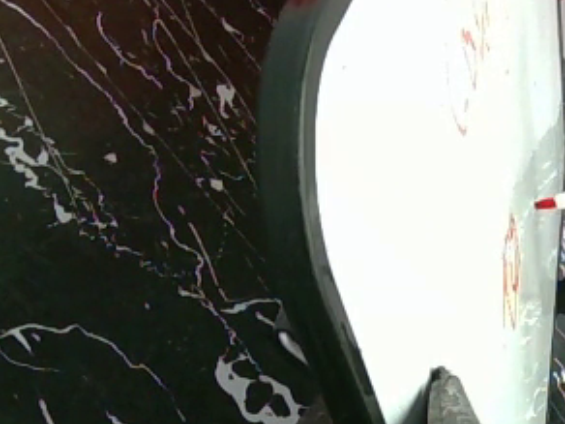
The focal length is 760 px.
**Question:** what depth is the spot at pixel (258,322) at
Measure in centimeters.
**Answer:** 31.8

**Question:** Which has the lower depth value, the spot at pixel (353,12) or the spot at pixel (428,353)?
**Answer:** spot at pixel (353,12)

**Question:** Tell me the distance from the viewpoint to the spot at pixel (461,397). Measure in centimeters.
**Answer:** 12.6

